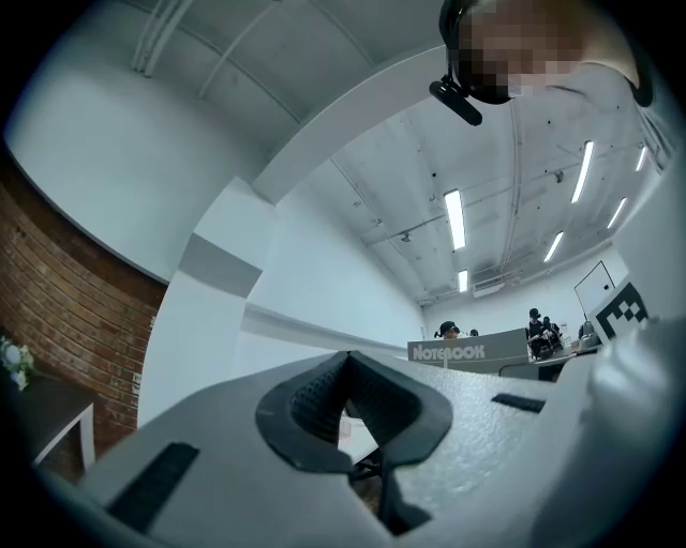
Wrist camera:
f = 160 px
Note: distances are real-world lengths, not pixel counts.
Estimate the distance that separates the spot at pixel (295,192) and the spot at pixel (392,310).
254cm

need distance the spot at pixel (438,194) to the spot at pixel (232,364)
323cm

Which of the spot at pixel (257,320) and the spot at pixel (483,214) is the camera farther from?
the spot at pixel (483,214)

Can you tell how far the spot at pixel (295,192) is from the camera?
166cm

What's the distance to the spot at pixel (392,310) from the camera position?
295cm

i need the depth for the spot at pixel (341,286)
180cm

